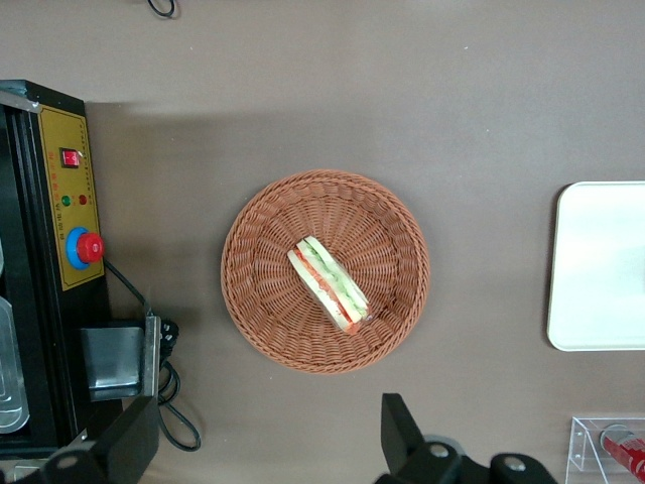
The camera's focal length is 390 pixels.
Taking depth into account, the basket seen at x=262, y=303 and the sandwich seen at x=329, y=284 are 13.5 centimetres apart.
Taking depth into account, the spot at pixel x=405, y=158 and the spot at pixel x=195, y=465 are 60.5 centimetres apart.
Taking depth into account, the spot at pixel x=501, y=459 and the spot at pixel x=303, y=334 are 51.0 centimetres apart.
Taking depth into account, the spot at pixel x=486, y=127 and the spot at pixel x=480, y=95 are 4.7 centimetres apart.
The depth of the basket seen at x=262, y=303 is 59.5 centimetres.
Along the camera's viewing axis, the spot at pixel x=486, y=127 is 57.1 centimetres out.
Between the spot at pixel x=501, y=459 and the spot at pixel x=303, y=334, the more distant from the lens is the spot at pixel x=303, y=334.
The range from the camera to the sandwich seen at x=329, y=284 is 51.2 centimetres.
